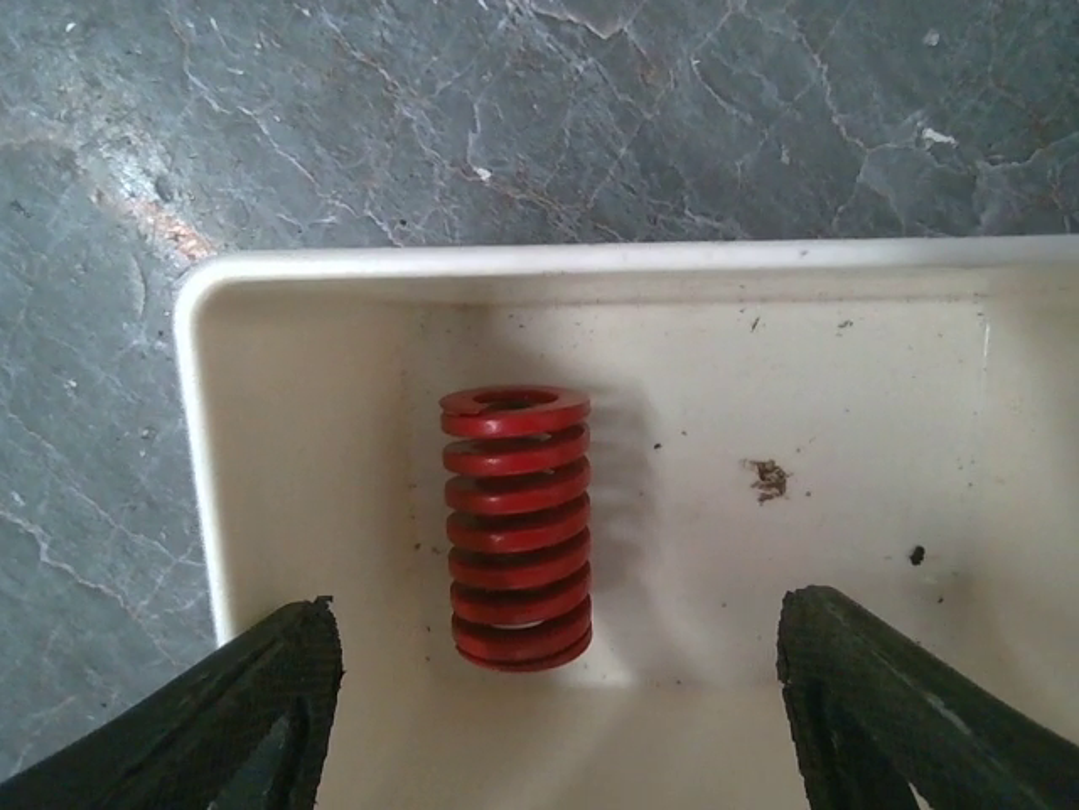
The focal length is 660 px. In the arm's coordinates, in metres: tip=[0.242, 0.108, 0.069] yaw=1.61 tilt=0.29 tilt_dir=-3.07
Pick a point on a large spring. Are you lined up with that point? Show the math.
Large spring: pixel (515, 493)
Spot straight below the gripper: (544, 552)
Offset right in the picture ~ -0.006 m
Offset up in the picture ~ 0.011 m
Picture right, in the arm's axes = (cos(yaw), sin(yaw)) = (cos(1.61), sin(1.61)) = (-0.039, 0.999)
Picture up, in the arm's axes = (-sin(yaw), cos(yaw)) = (-0.999, -0.039)
Move = offset right * picture right + offset up * picture up = -0.006 * (-0.039, 0.999) + 0.011 * (-0.999, -0.039) = (-0.011, -0.006) m
Target = tip + move = (0.242, 0.108) + (-0.011, -0.006) = (0.231, 0.102) m
Length of the move = sqrt((-0.011)**2 + (-0.006)**2) = 0.013 m
Lined up (within 0.02 m)? 0.013 < 0.02, so yes
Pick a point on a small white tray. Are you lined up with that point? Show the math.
Small white tray: pixel (904, 372)
Spot straight below the gripper: (544, 552)
Offset right in the picture ~ 0.077 m
Offset up in the picture ~ 0.029 m
Picture right, in the arm's axes = (cos(yaw), sin(yaw)) = (cos(1.61), sin(1.61)) = (-0.039, 0.999)
Picture up, in the arm's axes = (-sin(yaw), cos(yaw)) = (-0.999, -0.039)
Move = offset right * picture right + offset up * picture up = 0.077 * (-0.039, 0.999) + 0.029 * (-0.999, -0.039) = (-0.032, 0.076) m
Target = tip + move = (0.242, 0.108) + (-0.032, 0.076) = (0.210, 0.184) m
Length of the move = sqrt((-0.032)**2 + 0.076**2) = 0.082 m
Lined up (within 0.02 m)? 0.082 >= 0.02, so no
